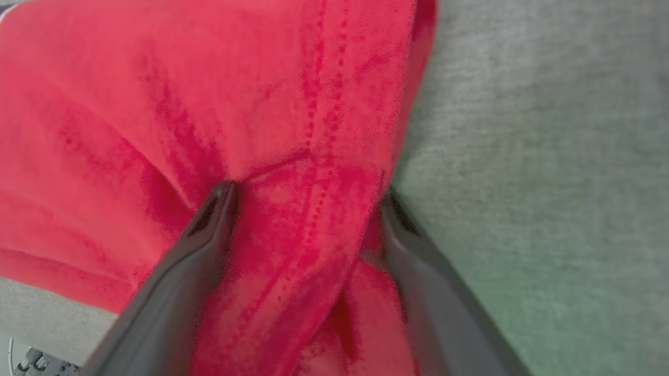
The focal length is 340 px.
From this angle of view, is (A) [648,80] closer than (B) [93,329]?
Yes

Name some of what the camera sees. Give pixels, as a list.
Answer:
- red hem [299,238]

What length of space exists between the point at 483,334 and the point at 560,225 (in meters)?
0.034

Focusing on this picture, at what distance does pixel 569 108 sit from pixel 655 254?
0.036 meters

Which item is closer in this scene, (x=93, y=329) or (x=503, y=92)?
(x=503, y=92)

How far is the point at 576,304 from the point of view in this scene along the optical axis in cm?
8.4

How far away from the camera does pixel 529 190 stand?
83mm

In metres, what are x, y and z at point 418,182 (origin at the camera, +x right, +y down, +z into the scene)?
(0.022, -0.002, 0.091)

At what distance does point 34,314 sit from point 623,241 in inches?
9.17

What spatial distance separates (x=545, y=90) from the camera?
0.251ft

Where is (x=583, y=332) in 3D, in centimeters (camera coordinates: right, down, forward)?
(5.8, 3.4, 8.4)

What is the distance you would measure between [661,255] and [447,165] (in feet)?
0.154

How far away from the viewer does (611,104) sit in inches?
2.89

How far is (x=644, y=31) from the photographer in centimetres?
7.0

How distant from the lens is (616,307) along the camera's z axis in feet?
0.266

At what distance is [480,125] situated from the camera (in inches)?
3.26

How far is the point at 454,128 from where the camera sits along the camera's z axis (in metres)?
0.085
